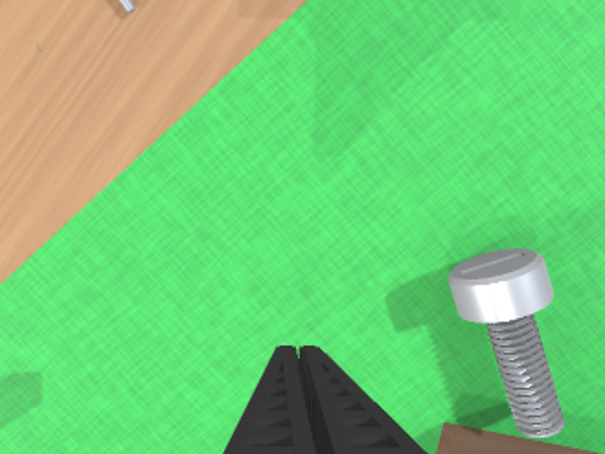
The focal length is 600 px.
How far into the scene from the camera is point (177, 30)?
0.829 ft

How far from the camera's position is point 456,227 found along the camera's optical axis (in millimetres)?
272

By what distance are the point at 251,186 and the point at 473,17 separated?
0.389ft

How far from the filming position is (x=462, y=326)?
279 mm

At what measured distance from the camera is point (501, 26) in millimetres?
259

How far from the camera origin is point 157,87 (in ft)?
0.840

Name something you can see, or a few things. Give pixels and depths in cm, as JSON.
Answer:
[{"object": "bolt", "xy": [515, 342], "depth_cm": 25.3}]

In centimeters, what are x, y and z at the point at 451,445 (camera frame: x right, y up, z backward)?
(6.5, -9.5, -27.2)

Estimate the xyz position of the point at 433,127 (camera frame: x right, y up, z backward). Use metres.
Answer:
(0.056, 0.043, -0.264)

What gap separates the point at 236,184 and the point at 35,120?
0.093m

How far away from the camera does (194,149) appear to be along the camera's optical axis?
0.854 ft

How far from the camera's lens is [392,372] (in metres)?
0.281

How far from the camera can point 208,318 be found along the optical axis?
27.3 cm
